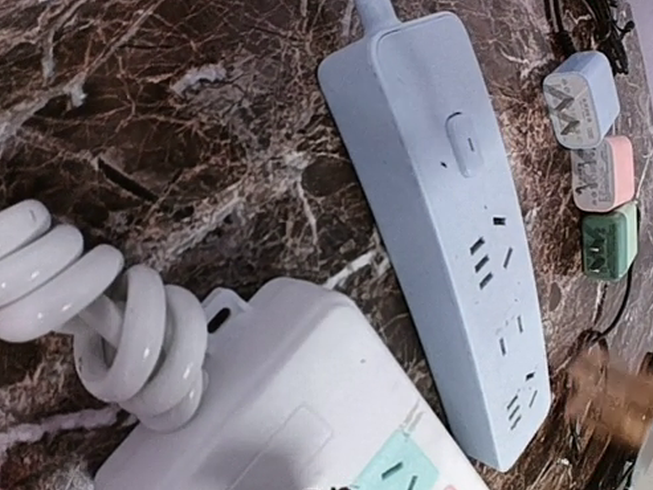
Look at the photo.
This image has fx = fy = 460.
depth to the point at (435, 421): 12.2 cm
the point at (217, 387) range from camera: 8.8 cm
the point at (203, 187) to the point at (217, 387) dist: 4.9 cm
